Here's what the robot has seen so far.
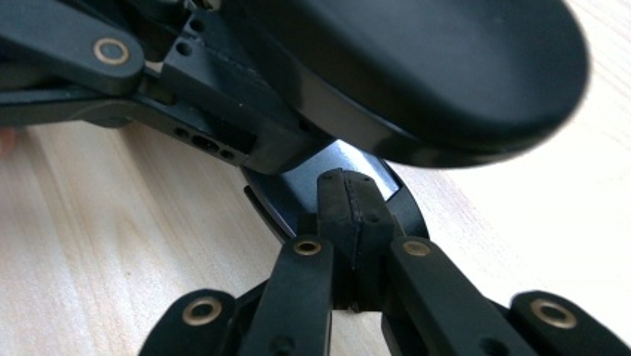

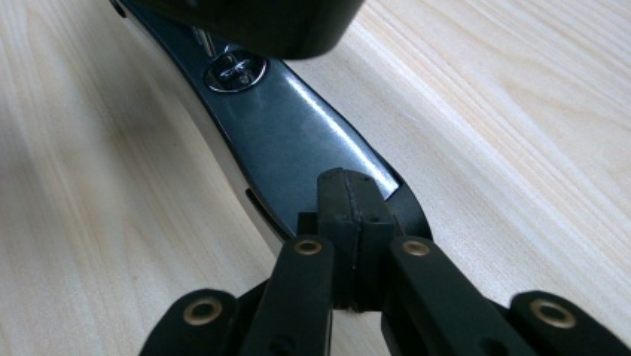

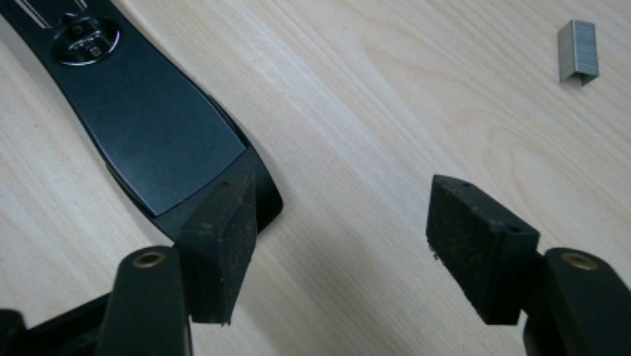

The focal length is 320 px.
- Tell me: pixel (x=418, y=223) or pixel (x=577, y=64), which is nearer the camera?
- Pixel (x=418, y=223).
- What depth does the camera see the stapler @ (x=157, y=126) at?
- About 127 mm.
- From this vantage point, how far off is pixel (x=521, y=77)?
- About 171 mm.
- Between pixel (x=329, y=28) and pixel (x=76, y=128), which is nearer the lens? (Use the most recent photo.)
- Pixel (x=76, y=128).
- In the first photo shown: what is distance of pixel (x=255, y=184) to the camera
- About 116 mm.
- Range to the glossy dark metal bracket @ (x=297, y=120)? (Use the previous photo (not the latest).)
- About 122 mm.
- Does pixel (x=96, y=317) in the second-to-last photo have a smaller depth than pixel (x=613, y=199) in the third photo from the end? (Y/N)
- Y.
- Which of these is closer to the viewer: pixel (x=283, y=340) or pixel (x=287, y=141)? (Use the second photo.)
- Pixel (x=283, y=340).
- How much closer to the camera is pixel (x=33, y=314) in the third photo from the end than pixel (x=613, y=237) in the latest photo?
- 37 mm.
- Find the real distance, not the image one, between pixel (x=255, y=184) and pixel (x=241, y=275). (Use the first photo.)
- About 34 mm.
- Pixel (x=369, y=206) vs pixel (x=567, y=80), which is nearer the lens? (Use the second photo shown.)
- Pixel (x=369, y=206).
